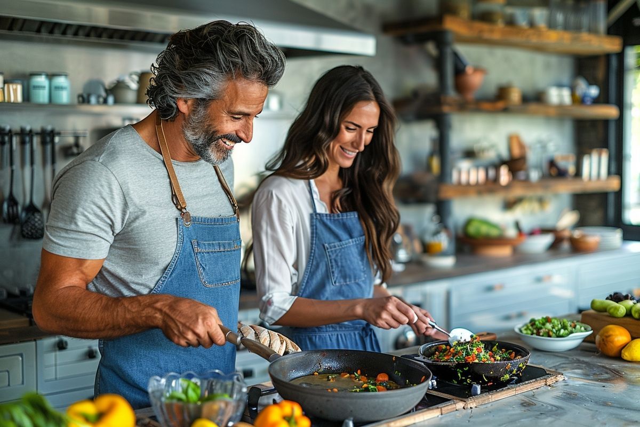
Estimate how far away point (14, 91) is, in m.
3.51
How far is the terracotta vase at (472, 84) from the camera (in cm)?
514.5
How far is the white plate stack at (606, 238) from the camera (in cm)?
591.0
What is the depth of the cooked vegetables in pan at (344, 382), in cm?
189.4
